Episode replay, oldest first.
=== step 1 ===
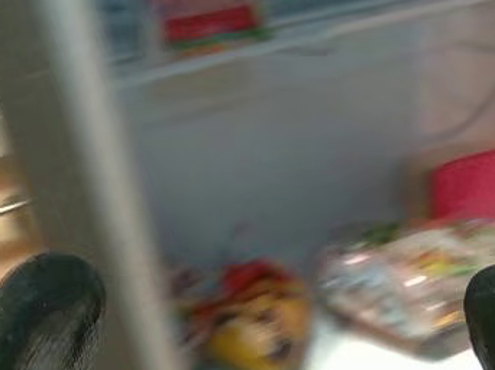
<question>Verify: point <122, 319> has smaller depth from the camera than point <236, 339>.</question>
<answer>Yes</answer>
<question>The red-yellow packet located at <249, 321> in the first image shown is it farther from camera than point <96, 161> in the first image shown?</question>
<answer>Yes</answer>
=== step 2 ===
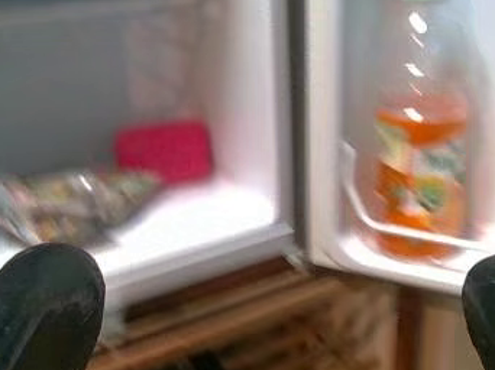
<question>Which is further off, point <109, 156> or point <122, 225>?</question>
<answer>Point <109, 156></answer>
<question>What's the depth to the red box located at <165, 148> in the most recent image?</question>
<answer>582 mm</answer>
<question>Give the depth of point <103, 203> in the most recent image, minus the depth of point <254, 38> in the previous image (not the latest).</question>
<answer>167 mm</answer>
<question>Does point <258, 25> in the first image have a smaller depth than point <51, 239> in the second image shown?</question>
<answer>Yes</answer>
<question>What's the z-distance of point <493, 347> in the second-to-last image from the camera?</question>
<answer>92 mm</answer>
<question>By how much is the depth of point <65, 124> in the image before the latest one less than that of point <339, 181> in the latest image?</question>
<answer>212 mm</answer>
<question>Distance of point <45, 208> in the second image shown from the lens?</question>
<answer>461 mm</answer>
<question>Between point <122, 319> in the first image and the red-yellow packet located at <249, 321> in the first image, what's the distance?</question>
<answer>144 mm</answer>
